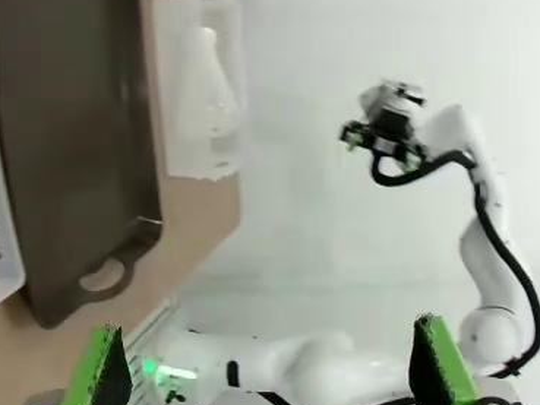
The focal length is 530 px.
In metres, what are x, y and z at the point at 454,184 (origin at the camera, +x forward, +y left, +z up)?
(1.610, -0.584, 0.051)

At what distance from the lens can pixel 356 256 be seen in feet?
5.682

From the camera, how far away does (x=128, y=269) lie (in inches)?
24.08

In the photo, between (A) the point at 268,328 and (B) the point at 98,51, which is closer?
(B) the point at 98,51

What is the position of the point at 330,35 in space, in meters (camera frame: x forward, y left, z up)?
(1.603, -0.191, 0.522)

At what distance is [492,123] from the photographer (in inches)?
60.59

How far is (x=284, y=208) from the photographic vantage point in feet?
5.736

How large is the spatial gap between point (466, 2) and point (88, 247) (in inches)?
54.56

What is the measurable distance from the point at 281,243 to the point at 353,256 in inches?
9.59

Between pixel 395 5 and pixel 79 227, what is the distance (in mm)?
1311

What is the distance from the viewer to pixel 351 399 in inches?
36.00

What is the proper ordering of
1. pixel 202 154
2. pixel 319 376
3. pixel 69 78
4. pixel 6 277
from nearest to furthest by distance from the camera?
pixel 6 277 → pixel 69 78 → pixel 202 154 → pixel 319 376

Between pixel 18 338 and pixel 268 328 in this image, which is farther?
pixel 268 328

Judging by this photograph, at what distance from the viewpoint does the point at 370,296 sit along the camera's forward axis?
68.70 inches

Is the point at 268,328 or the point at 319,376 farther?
the point at 268,328

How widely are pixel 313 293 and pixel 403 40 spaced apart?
2.892 ft

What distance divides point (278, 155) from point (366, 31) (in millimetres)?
490

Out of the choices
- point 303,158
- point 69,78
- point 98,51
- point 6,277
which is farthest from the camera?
point 303,158

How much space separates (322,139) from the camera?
1.678 meters

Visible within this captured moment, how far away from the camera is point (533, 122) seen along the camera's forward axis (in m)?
1.503

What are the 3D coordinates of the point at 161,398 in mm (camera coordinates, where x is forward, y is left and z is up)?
(1015, 217, -401)

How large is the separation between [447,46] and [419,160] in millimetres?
793

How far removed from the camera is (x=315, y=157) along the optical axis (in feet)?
5.564
